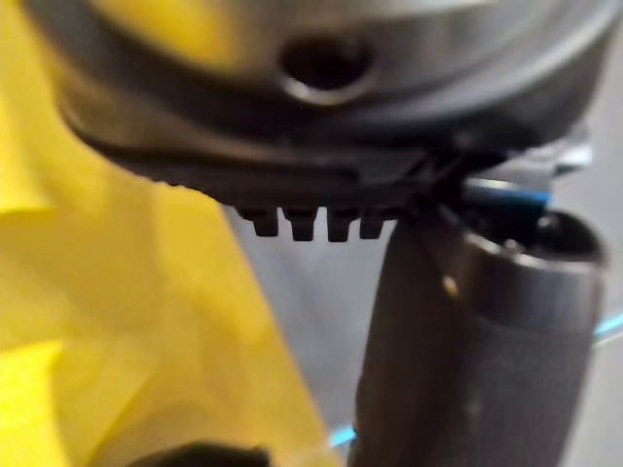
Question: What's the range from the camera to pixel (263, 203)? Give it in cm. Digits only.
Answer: 7.6

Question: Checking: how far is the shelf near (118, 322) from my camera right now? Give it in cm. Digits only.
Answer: 13.1

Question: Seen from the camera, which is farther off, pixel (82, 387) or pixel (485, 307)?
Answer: pixel (82, 387)

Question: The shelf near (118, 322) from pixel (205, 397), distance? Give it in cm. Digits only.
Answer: 6.1

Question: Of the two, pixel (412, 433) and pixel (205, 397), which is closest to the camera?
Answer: pixel (412, 433)

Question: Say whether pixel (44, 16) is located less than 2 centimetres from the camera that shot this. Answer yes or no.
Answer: No

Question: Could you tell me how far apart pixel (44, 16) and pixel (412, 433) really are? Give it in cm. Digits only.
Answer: 9.8

